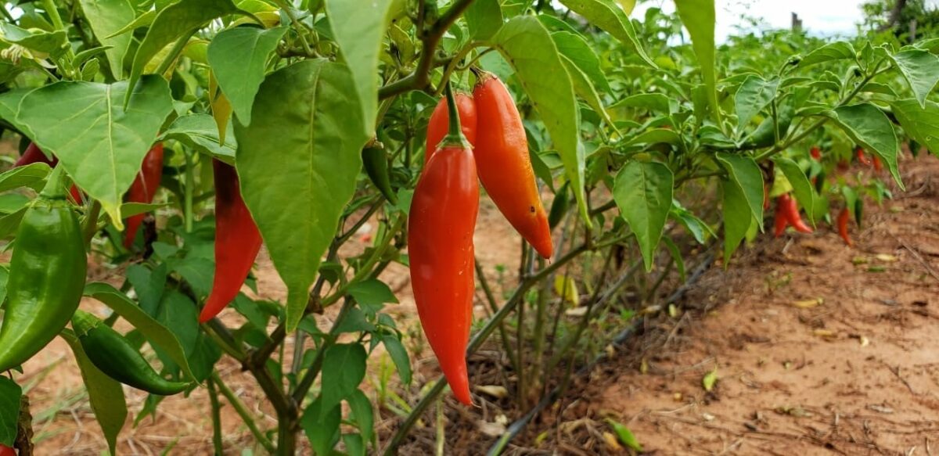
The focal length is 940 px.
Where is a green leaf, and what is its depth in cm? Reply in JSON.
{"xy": [300, 167], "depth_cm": 31.8}
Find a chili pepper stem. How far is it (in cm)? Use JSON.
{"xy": [455, 123], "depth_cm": 38.3}
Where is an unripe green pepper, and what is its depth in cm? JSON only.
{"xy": [119, 357], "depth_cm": 45.6}
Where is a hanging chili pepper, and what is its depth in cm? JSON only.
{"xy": [447, 249], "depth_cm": 39.0}
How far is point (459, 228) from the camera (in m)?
0.390
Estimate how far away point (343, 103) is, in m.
0.325
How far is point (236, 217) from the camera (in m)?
0.416
